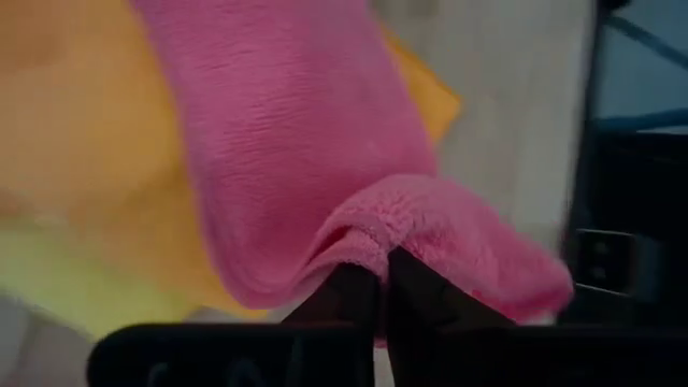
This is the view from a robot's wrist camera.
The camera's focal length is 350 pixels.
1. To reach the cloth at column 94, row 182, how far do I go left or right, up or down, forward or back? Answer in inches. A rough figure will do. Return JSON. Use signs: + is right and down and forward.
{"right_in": -4, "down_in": -1, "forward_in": 1}
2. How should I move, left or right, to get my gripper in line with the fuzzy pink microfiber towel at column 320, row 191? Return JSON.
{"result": "left"}
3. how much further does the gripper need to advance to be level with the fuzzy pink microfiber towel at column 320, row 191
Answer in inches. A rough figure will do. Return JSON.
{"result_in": 2}
